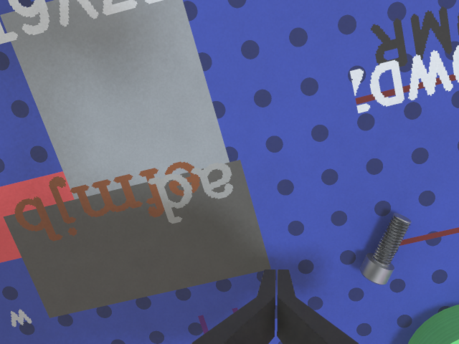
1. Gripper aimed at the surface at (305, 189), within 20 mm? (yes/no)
No
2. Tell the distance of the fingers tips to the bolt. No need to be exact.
47 mm
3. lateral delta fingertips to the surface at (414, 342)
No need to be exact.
Right: 62 mm
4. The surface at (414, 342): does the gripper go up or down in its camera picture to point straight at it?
Down
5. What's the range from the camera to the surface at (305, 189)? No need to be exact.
164 mm
